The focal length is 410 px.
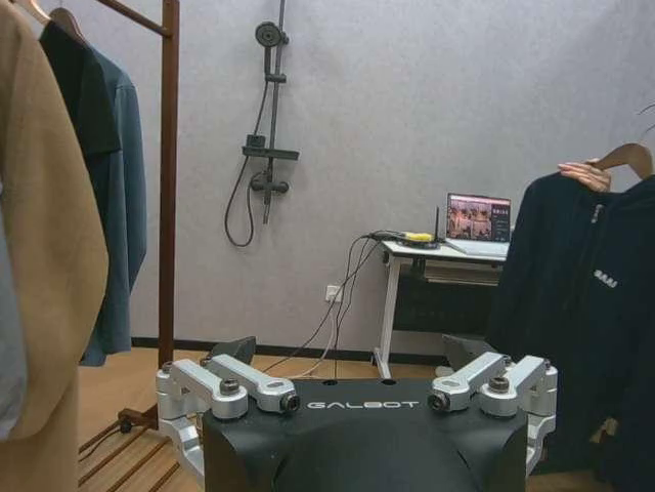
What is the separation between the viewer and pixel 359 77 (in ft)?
6.678

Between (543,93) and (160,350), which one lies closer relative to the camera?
(160,350)

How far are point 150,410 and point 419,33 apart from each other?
6.823ft

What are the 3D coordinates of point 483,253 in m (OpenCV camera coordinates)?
(0.678, 0.009, 1.769)

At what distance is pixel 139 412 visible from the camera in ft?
4.907

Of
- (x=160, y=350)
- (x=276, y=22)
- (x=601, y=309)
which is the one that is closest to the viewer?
(x=601, y=309)

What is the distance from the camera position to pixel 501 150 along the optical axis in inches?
84.46

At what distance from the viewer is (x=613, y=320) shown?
0.868 meters

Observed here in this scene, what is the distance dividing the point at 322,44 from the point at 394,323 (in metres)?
1.445

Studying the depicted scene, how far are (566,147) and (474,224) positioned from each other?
2.367ft

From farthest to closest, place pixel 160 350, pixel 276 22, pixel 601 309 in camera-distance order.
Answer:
pixel 276 22, pixel 160 350, pixel 601 309

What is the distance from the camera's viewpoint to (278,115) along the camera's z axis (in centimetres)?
204.7

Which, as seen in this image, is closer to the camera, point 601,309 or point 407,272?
point 601,309

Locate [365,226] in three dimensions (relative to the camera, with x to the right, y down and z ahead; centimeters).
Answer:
(19.7, -13.8, 217.8)

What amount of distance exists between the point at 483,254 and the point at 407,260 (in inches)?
14.06

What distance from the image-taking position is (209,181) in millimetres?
2085

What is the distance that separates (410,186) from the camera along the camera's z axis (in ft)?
7.062

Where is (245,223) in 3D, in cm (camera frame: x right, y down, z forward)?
(-44.5, -14.6, 213.4)

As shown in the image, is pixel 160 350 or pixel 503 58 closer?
pixel 160 350

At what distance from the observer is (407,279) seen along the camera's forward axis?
203.5cm

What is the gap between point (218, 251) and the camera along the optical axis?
84.82 inches

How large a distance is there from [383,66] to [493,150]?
2.400 ft

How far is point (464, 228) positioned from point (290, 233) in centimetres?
89.2
